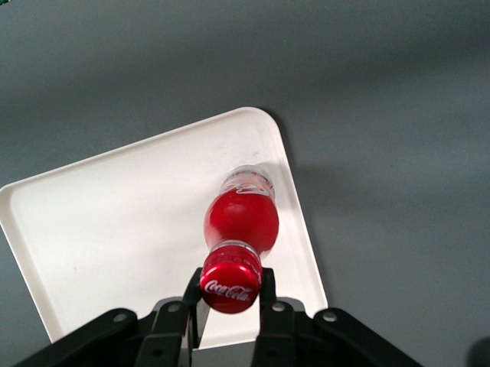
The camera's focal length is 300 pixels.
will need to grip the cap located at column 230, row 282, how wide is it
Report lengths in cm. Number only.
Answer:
2.6
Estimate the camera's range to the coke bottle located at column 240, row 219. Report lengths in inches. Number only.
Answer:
7.0
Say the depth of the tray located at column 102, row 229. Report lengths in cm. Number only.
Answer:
36.3
